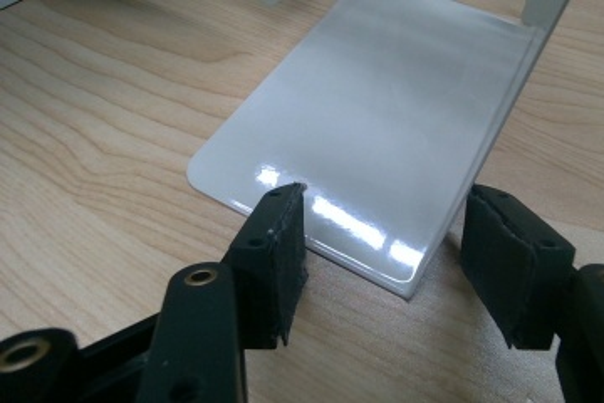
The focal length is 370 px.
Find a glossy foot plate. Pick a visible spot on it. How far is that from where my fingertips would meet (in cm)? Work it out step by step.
Where the fingertips would meet: pixel (384, 222), depth ≈ 11.2 cm
Glossy foot plate: pixel (369, 121), depth ≈ 13.4 cm
Ahead = object depth - fingertip depth = 13.4 - 11.2 = 2.2 cm
Right of the fingertips ≈ -0.3 cm
Down from the fingertips ≈ -3.6 cm
Straight-line distance = sqrt(ahead^2 + right^2 + down^2) = sqrt(2.2^2 + (-0.3)^2 + (-3.6)^2) = 4.2 cm
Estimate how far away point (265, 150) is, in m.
0.127
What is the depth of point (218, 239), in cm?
11.1
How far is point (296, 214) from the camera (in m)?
0.085
